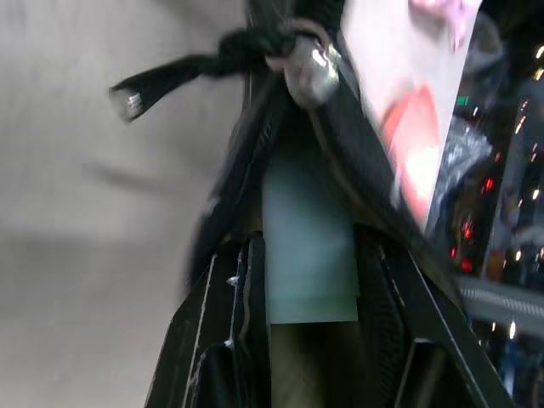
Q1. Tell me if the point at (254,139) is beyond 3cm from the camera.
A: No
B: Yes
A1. B: Yes

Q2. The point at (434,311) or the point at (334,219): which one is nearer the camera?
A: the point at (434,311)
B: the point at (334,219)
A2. A: the point at (434,311)

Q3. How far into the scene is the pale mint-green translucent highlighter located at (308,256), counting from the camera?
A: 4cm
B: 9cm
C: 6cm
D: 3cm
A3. B: 9cm

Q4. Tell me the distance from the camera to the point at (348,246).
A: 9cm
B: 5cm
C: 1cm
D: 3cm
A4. A: 9cm

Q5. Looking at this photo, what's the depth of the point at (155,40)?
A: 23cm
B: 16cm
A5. B: 16cm

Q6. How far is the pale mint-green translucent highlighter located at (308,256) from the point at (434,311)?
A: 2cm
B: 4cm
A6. B: 4cm

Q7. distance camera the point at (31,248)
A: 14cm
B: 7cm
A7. A: 14cm

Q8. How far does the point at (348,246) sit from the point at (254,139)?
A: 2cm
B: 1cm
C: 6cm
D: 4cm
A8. D: 4cm

